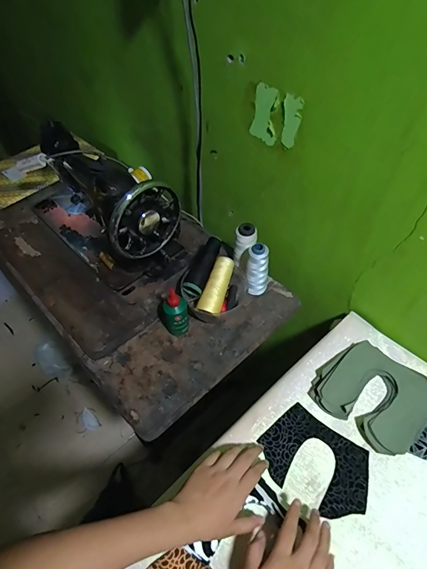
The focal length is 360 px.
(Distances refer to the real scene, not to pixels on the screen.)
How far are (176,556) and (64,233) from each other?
2.157 feet

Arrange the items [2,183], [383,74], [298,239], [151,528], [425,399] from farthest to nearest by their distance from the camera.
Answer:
[2,183], [298,239], [425,399], [383,74], [151,528]

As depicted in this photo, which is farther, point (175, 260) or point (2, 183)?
point (2, 183)

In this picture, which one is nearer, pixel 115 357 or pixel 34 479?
pixel 115 357

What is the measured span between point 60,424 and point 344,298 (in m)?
1.09

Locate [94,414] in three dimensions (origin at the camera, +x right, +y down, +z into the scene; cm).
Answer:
(-42.8, 47.0, 125.2)

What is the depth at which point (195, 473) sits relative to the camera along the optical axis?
1.455 feet

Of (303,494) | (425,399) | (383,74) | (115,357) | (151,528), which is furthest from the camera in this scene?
(115,357)

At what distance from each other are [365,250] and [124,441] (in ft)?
3.40

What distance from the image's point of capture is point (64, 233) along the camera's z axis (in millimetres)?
806

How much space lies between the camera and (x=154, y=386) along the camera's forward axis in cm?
59.9

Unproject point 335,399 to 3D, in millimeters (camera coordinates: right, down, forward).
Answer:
(186, 176, 545)

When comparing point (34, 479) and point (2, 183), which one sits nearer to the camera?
point (2, 183)

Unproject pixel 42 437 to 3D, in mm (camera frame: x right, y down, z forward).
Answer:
(-611, 547, 1227)

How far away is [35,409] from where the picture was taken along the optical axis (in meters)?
1.31

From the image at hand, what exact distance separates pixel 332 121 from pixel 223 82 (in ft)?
0.67

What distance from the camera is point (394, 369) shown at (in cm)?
57.7

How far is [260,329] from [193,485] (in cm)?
31.3

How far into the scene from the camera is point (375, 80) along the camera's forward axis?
446 mm

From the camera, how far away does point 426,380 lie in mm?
562

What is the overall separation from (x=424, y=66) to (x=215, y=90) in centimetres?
32.6

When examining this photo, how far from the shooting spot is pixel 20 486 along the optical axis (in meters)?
1.15

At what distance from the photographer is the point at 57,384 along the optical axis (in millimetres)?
1343
